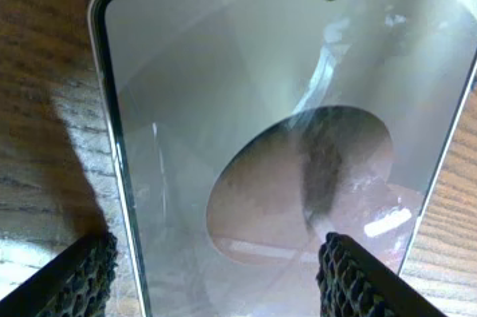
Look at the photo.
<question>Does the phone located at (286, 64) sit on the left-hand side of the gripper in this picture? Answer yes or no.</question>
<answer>no</answer>
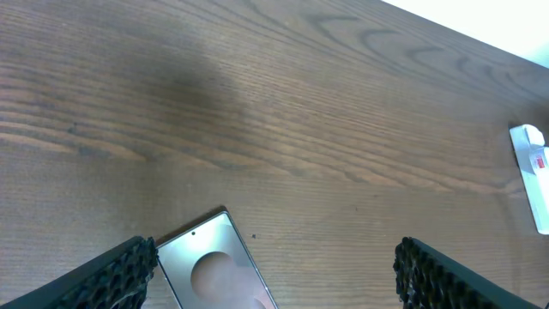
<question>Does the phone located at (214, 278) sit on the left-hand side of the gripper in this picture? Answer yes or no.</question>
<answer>yes</answer>
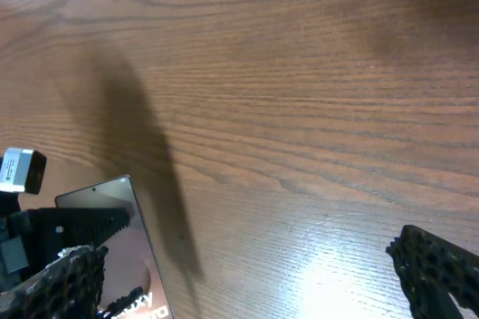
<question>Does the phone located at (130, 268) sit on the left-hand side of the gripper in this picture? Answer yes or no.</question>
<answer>yes</answer>
